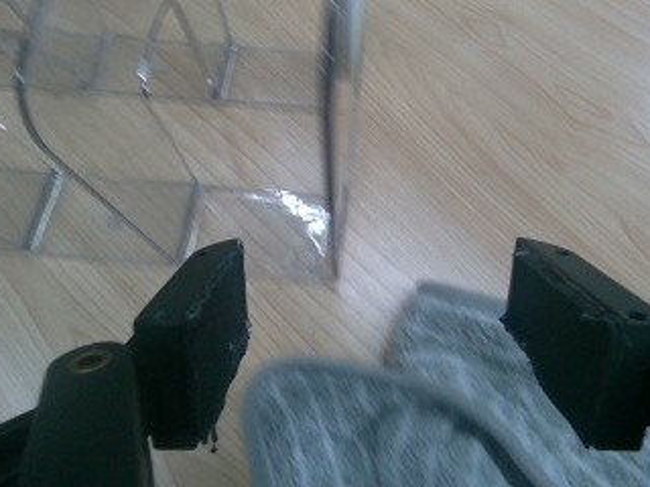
Input: I'd like the distance from the camera to the organizer at 114,130. Not visible? Then just say 'NOT_FOUND'.
Output: 25.4 cm
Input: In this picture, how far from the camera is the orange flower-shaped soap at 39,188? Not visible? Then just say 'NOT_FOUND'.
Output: NOT_FOUND
